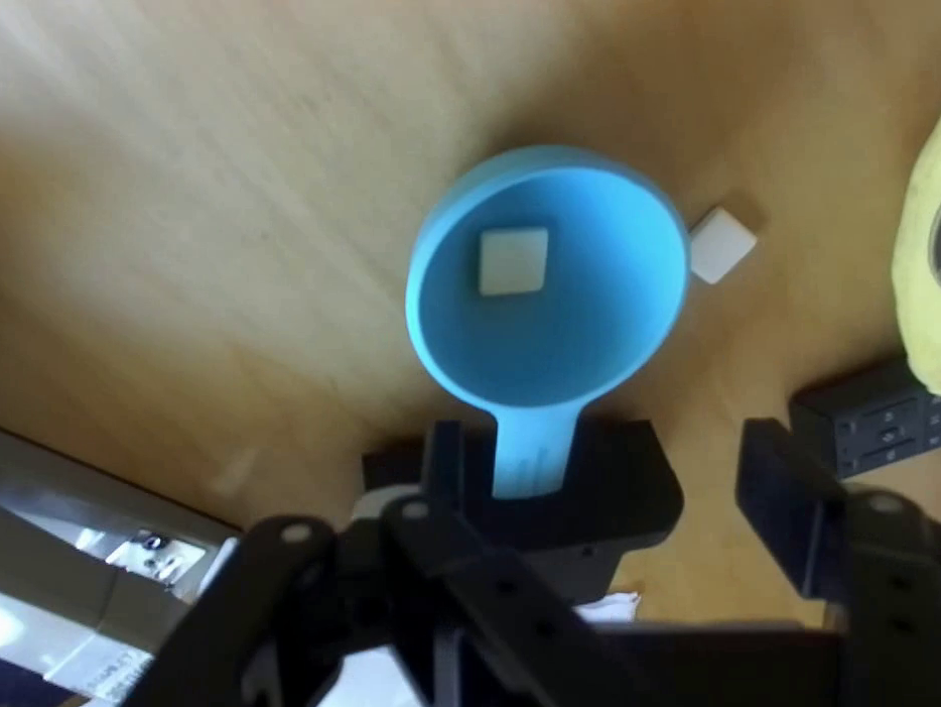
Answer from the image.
Please report the distance between the lens and the cup at <527, 354>.
a. 20.4 cm b. 10.8 cm
a
Looking at the blank white block at <513, 248>, how wide is it (centimeters)?
1.8 cm
how far the blank white block at <513, 248> from the cup at <527, 354>
a. 1.5 cm b. 2.9 cm
b
